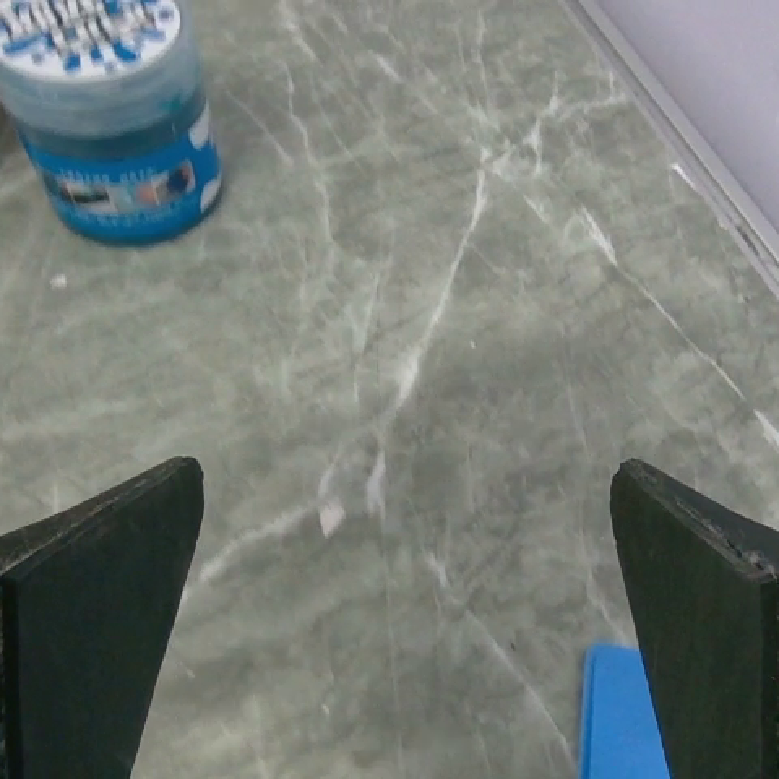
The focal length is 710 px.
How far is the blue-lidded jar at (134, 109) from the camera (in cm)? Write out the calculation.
Real size ≈ 5.9 cm
Endpoints: (19, 132), (205, 96)
Size in pixels = √((205 − 19)² + (132 − 96)²) = 189 px
Depth = focal length × real size / size in pixels = 710 × 5.9 / 189 = 22.2 cm
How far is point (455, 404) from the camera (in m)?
0.241
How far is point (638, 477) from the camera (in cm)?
13.0
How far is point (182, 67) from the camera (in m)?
0.225
